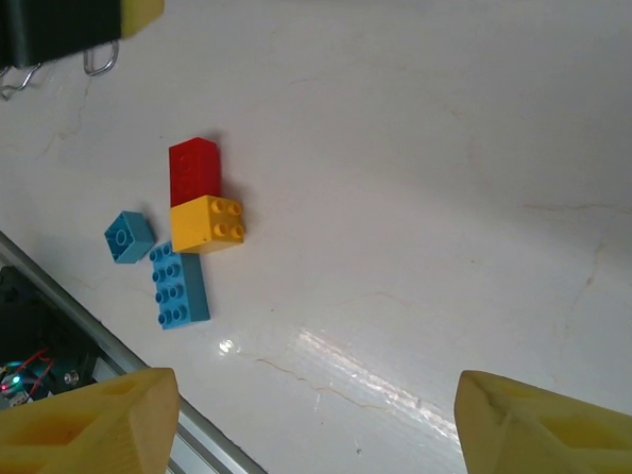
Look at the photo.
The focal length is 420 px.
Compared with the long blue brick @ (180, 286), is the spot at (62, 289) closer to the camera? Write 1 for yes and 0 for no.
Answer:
0
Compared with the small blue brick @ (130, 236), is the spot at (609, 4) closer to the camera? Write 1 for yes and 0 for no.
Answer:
1
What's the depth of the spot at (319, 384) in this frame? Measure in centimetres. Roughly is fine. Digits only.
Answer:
26
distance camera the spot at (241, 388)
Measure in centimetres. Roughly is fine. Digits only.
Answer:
29
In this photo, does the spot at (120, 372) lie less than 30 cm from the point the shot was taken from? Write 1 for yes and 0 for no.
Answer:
0
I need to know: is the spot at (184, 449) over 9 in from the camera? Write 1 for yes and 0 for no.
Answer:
1
